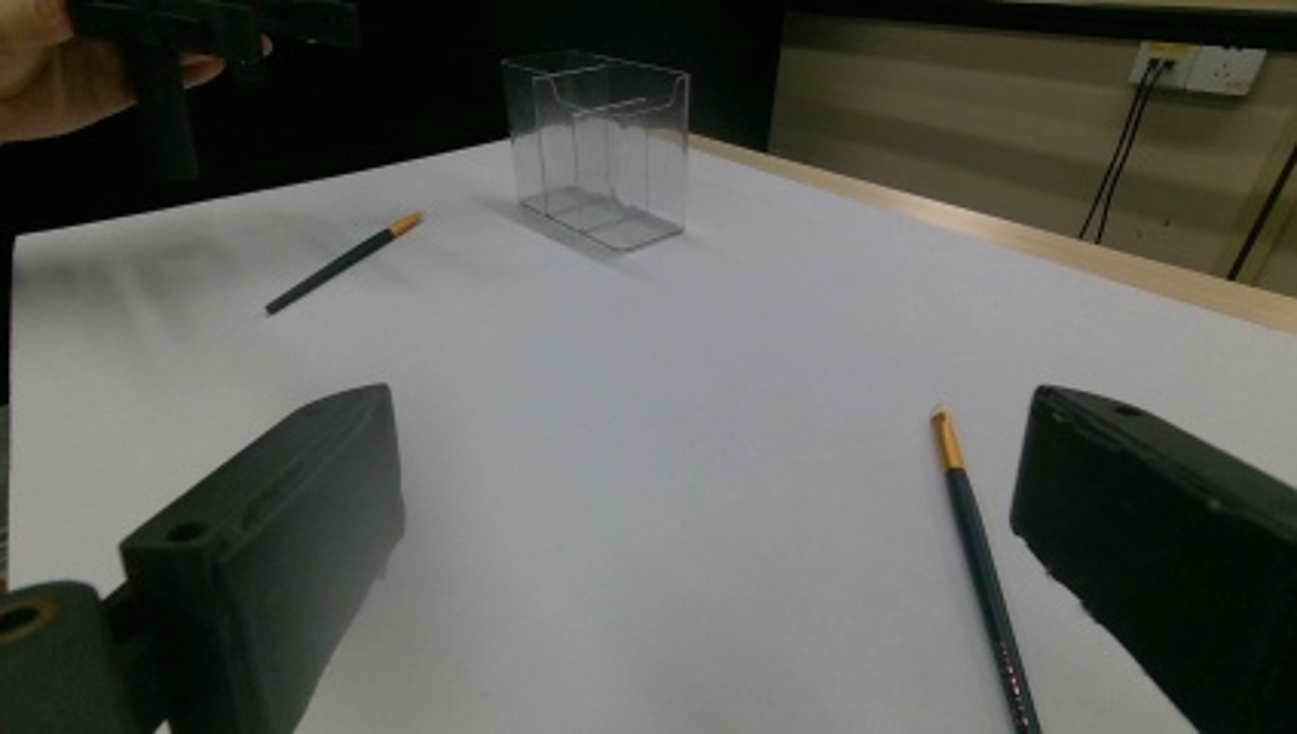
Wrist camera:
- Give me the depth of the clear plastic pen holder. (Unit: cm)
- 39.0 centimeters.
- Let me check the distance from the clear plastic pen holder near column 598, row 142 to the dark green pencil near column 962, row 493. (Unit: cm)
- 27.5 centimeters.
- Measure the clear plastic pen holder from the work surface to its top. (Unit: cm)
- 9.7 centimeters.
